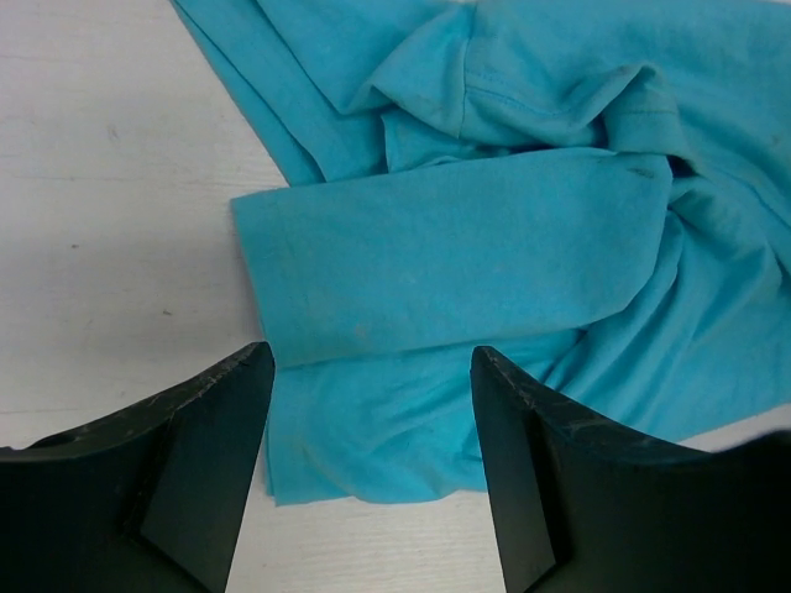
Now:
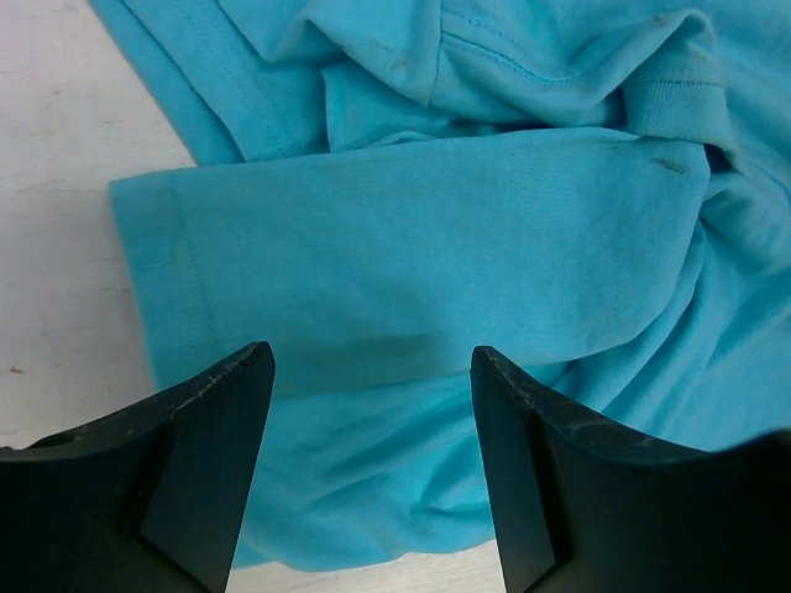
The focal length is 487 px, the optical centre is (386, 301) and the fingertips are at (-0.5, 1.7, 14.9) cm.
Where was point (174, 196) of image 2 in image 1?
[276, 208]
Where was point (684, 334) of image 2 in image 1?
[671, 307]
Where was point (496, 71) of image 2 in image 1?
[505, 110]
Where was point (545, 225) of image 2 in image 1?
[551, 221]
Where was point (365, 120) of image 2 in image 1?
[414, 149]
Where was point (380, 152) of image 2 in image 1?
[425, 172]
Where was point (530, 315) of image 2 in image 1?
[543, 291]
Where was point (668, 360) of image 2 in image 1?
[659, 329]
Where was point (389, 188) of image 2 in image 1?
[433, 198]
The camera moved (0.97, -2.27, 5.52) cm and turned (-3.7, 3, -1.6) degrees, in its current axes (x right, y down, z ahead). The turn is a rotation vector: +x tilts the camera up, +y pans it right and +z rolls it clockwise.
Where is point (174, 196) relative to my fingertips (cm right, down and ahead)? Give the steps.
Same point in image 1: (276, 208)
Lens distortion: small
Without the rotation = (276, 208) rotated by (3.7, -3, 1.6) degrees = (250, 170)
Shift in x = 250 - 174 = 76 px
Pixels from centre = 250 - 386 = -136 px
Depth = (focal length × move right - pixels from centre × move ahead) / shift = (487 × 0.97 - (-136) × 5.52) / 76 = (472.39 - (-750.72)) / 76 = 1223.11 / 76 = 16.1 cm
Right of the camera = (x - centre x) × depth / focal length = (174 - 386) × 16.1 / 487 = -7.0 cm
Down from the camera = (y - centre y) × depth / focal length = (196 - 301) × 16.1 / 487 = -3.5 cm
Offset = (right, down, depth) - fingertips = (-7.0, -3.5, 16.1) - (-0.5, 1.7, 14.9) = (-6.5, -5.2, 1.2) cm
If I closed now, would that point be between the fingertips? no
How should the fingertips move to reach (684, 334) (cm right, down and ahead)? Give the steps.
Same point in image 1: (671, 307)
Lens distortion: small
Without the rotation = (671, 307) rotated by (3.7, -3, 1.6) degrees = (638, 283)
Shift in y = 283 - 334 = -51 px
Pixels from centre = 283 - 301 = -18 px
Depth = (focal length × move down - pixels from centre × move ahead) / shift = (487 × (-2.27) - (-18) × 5.52) / (-51) = (-1105.49 - (-99.36)) / (-51) = -1006.13 / (-51) = 19.7 cm
Right of the camera ≈ 12.2 cm
Down from the camera ≈ 1.4 cm
Offset = (right, down, depth) - fingertips = (12.2, 1.4, 19.7) - (-0.5, 1.7, 14.9) = (12.7, -0.3, 4.8) cm
If I closed now, would that point be between the fingertips? no
